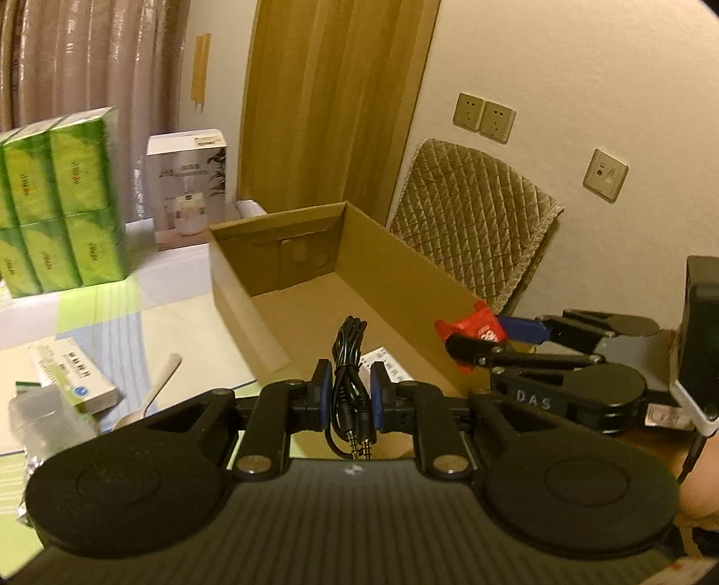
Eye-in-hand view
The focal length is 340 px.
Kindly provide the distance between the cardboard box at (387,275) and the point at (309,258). about 12.2 cm
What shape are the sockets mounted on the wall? They are roughly square plates.
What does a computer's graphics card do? It processes and renders the images that appear on the screen.
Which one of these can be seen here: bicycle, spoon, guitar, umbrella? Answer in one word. Spoon
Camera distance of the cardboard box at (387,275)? about 45.4 cm
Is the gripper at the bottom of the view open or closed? Closed around something
